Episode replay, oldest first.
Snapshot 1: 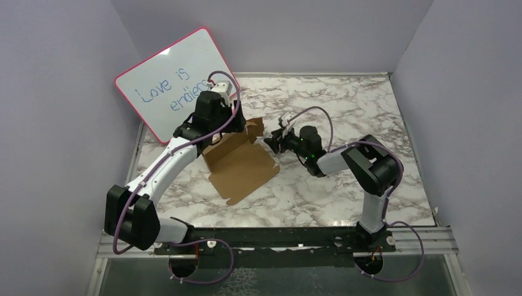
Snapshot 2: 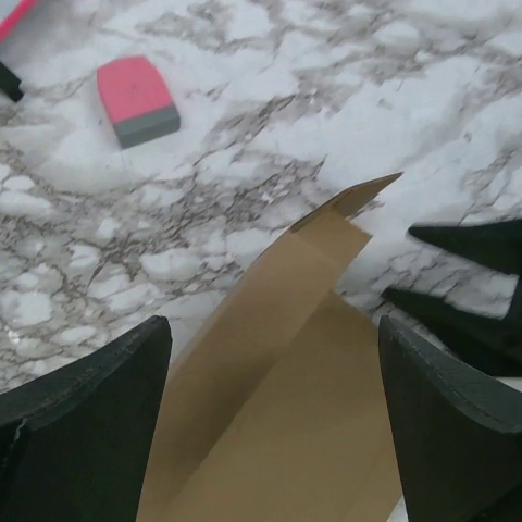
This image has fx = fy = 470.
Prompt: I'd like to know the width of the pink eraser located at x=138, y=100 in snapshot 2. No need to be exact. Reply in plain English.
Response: About 42mm.

